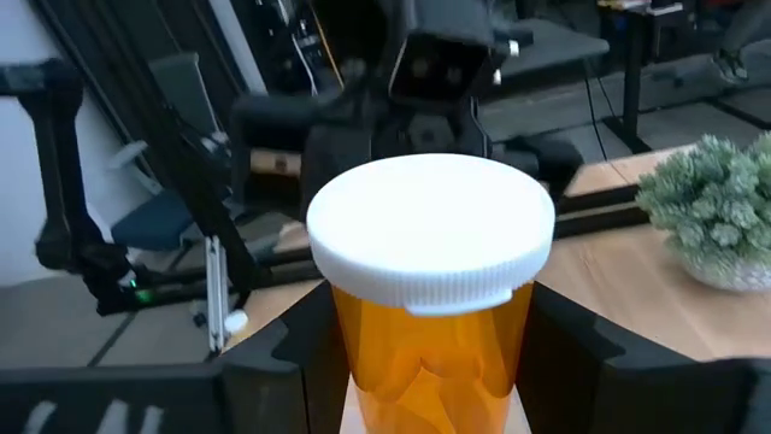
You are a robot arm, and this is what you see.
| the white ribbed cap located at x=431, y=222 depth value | 0.075 m. |
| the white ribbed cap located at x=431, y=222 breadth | 0.045 m. |
